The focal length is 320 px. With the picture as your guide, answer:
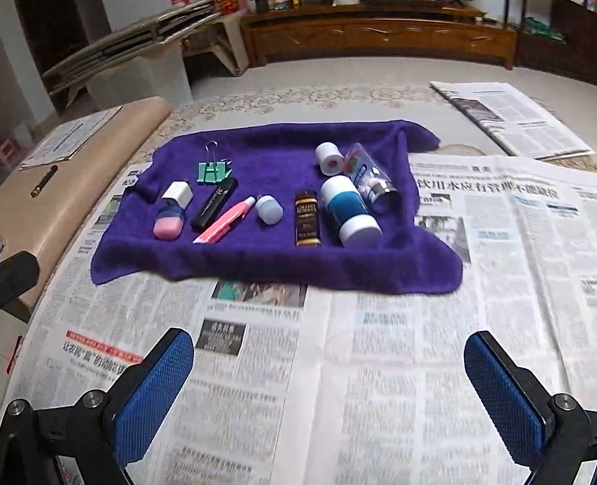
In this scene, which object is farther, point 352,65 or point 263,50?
point 263,50

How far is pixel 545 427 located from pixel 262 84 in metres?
1.99

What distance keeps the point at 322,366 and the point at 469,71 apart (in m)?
2.04

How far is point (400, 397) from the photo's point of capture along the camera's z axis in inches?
7.98

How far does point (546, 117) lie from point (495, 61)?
1791mm

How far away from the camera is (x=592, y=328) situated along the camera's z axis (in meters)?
0.19

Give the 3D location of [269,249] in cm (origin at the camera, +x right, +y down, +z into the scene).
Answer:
(-2.4, 0.6, 26.5)

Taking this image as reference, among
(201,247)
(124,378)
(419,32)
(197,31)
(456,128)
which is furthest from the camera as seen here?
(197,31)

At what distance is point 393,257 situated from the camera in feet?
0.79

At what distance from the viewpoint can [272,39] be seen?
182.7 centimetres

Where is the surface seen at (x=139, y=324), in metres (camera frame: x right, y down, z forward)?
(-0.159, 0.080, 0.281)

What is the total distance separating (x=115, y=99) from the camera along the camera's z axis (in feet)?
4.68

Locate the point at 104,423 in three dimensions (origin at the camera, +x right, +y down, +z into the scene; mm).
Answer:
(-49, 44, 58)

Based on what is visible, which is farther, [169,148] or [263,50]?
[263,50]

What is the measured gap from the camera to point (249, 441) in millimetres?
199

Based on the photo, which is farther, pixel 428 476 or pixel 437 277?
pixel 437 277

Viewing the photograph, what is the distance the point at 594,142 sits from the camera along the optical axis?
1.01 m

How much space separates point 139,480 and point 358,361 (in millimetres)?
211

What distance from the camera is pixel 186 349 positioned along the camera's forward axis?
4.13 inches

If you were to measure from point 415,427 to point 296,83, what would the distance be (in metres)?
1.81

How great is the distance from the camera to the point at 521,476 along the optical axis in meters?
0.14

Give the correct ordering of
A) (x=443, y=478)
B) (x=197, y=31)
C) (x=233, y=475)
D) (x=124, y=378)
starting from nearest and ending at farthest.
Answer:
(x=124, y=378) → (x=443, y=478) → (x=233, y=475) → (x=197, y=31)

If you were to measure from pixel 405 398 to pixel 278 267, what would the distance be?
5.80 inches
